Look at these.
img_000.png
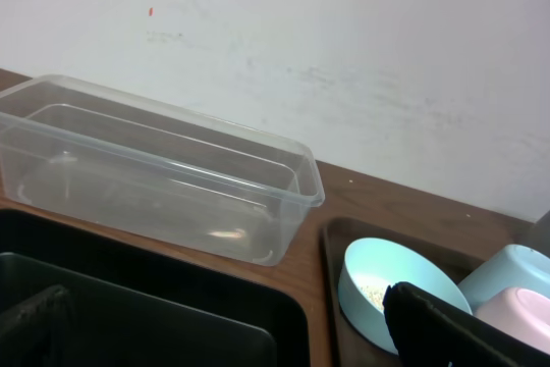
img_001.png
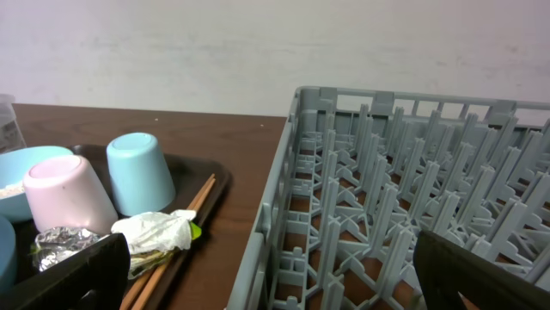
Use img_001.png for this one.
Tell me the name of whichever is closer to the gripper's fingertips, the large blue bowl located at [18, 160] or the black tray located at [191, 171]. The black tray.
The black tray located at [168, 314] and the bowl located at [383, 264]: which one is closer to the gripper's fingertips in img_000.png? The black tray.
